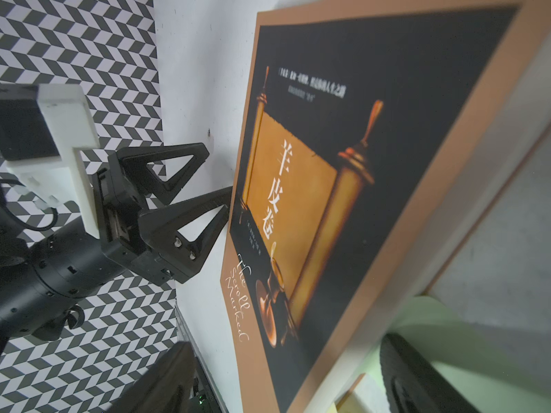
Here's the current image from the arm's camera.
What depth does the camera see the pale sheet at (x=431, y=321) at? 8 cm
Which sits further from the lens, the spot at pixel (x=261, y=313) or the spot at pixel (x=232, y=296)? the spot at pixel (x=232, y=296)
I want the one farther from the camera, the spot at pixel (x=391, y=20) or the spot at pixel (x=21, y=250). the spot at pixel (x=21, y=250)
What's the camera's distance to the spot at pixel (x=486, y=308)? 7 cm
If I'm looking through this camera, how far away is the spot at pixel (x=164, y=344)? 57 cm
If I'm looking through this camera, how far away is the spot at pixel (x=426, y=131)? 6 cm
